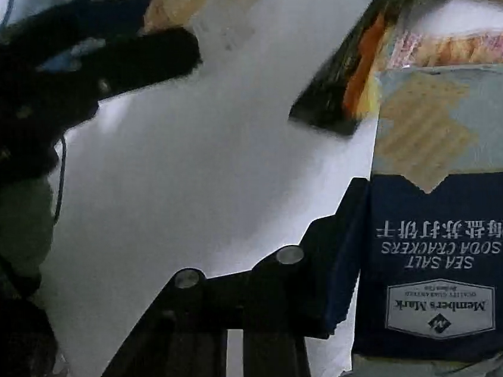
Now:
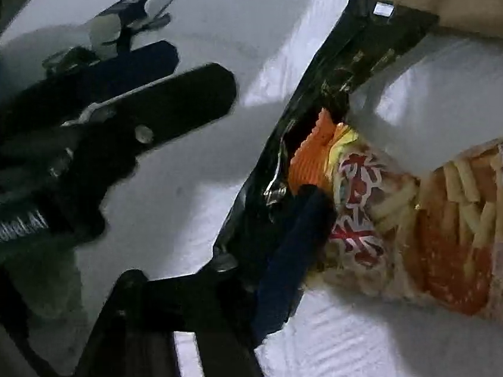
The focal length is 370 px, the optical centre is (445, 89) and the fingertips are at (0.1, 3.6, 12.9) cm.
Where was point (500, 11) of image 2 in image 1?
out of view
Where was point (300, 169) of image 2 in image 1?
[366, 44]
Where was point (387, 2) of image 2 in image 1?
out of view
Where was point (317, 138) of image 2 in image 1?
[375, 29]
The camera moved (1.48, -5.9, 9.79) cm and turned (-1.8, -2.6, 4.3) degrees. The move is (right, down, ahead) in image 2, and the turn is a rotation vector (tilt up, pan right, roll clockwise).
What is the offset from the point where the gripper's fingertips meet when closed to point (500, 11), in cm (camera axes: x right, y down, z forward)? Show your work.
Same point in image 1: out of view, so can't triangulate
Estimated depth ≈ 15.2 cm
Right of the camera = (x - centre x) × depth / focal length = (500 - 445) × 15.2 / 370 = 2.3 cm
Down from the camera = (y - centre y) × depth / focal length = (11 - 89) × 15.2 / 370 = -3.2 cm
From the fingertips = (right, down, depth) - fingertips = (2.3, -3.2, 15.2) - (0.1, 3.6, 12.9) = (2.2, -6.8, 2.3) cm
Between the fingers? no
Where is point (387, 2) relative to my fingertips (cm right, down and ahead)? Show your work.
Same point in image 1: out of view, so can't triangulate
Estimated depth ≈ 17.0 cm
Right of the camera = (x - centre x) × depth / focal length = (387 - 445) × 17.0 / 370 = -2.7 cm
Down from the camera = (y - centre y) × depth / focal length = (2 - 89) × 17.0 / 370 = -4.0 cm
From the fingertips = (right, down, depth) - fingertips = (-2.7, -4.0, 17.0) - (0.1, 3.6, 12.9) = (-2.8, -7.6, 4.1) cm
Between the fingers? no
